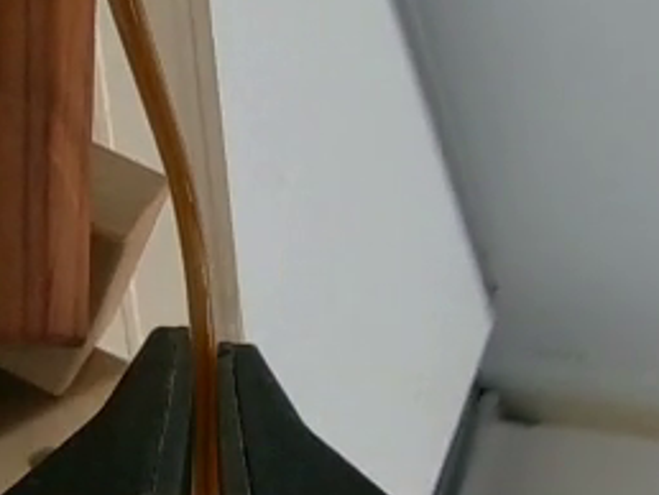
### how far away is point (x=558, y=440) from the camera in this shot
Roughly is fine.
868 mm

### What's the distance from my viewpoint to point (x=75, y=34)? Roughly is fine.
117 mm

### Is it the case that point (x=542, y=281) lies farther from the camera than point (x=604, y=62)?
Yes

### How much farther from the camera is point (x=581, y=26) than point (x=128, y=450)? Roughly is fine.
491 mm

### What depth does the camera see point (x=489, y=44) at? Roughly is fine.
620 mm

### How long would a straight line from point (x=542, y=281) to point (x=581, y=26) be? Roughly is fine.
241 mm

